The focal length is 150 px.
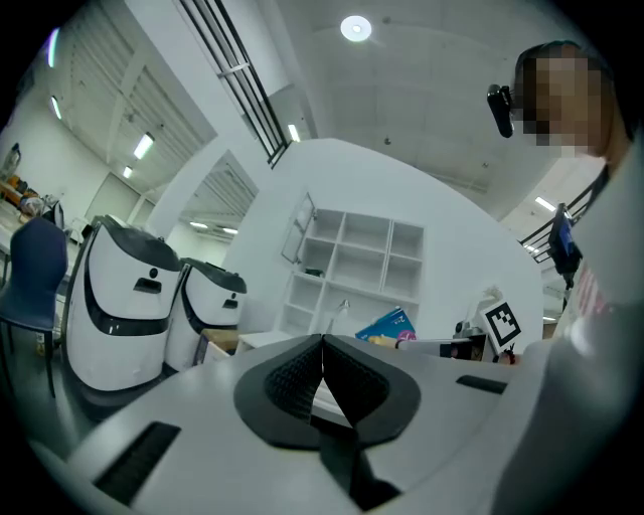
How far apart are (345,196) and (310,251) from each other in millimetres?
791

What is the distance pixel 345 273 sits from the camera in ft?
4.420

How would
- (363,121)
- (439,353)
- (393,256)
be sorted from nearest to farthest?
(439,353), (393,256), (363,121)

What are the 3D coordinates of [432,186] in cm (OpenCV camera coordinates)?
(134.9, -88.2, 148.4)

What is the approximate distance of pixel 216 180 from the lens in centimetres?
243.4

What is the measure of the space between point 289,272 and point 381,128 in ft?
15.259

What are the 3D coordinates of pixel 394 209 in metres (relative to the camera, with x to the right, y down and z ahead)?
(0.788, -0.526, 1.464)

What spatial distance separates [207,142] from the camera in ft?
4.043

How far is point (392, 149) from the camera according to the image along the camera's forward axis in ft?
12.177

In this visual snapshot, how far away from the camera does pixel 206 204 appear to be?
354.3 centimetres

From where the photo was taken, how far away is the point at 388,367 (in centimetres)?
6.2

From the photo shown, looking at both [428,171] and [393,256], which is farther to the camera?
[428,171]

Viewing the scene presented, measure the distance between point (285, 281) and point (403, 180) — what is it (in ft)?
5.881

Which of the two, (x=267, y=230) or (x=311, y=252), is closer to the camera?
(x=311, y=252)

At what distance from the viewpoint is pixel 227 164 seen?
67.76 inches

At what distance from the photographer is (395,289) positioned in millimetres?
1174

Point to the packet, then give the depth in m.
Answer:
[387,325], 0.207 m

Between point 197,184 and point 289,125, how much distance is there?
3.206 meters
